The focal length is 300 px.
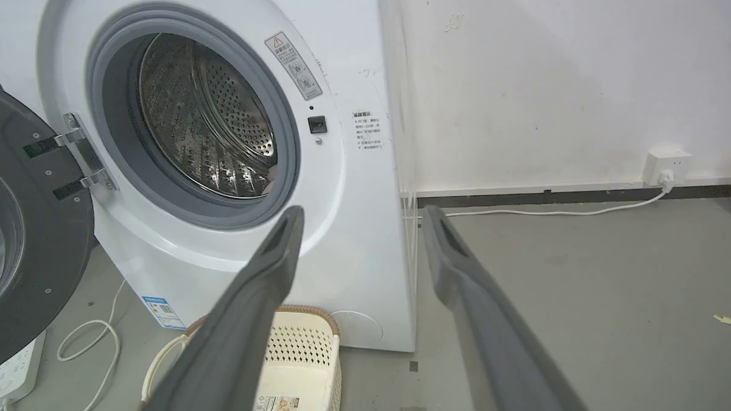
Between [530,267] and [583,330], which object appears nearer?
[583,330]

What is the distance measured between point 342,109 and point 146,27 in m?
0.268

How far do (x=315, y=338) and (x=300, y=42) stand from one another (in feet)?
1.632

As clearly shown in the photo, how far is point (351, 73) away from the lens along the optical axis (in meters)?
0.322

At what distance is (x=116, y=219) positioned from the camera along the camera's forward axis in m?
0.521

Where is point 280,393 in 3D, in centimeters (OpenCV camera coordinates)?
(-16.2, 35.9, 56.5)

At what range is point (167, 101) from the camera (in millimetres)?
558

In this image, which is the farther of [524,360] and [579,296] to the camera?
[579,296]

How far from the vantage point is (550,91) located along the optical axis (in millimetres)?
770

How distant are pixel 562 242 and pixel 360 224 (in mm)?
647

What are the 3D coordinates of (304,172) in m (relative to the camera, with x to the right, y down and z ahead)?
(-0.088, -0.048, 0.423)

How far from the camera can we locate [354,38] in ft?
0.991

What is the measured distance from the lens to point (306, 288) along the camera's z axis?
20.65 inches

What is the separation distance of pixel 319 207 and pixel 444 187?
0.615 m

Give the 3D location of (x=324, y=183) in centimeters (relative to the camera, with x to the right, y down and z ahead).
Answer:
(-5.9, -3.2, 42.3)

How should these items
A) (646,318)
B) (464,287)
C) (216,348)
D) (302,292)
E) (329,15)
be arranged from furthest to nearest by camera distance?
1. (646,318)
2. (302,292)
3. (329,15)
4. (464,287)
5. (216,348)

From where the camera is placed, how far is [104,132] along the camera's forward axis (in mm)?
443

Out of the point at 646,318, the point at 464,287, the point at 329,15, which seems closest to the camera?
the point at 464,287

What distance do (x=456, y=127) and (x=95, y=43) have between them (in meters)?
0.797

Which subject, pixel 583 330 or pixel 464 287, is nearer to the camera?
pixel 464 287

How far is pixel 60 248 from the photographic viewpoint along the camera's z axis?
444 millimetres

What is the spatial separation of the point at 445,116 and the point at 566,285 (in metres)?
0.517

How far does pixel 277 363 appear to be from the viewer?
61.2 centimetres
